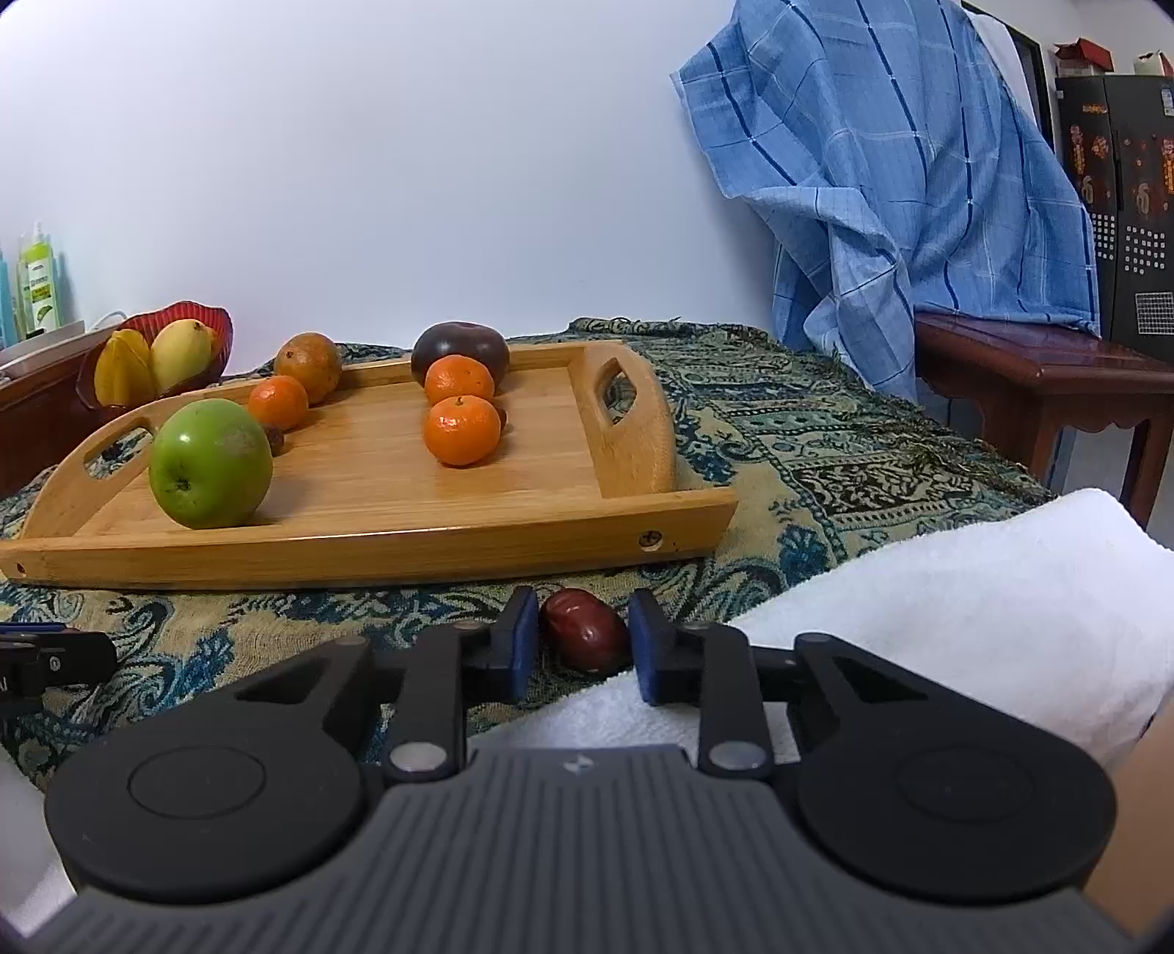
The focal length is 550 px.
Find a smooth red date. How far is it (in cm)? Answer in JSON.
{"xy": [588, 630], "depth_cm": 13.1}
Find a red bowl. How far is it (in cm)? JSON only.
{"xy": [158, 360], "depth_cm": 45.3}
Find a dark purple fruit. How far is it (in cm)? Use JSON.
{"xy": [464, 346], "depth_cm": 33.9}
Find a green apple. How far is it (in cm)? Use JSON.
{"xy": [211, 464], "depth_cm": 18.6}
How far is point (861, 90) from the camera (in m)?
0.558
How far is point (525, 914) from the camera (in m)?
0.035
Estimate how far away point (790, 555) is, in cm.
19.7
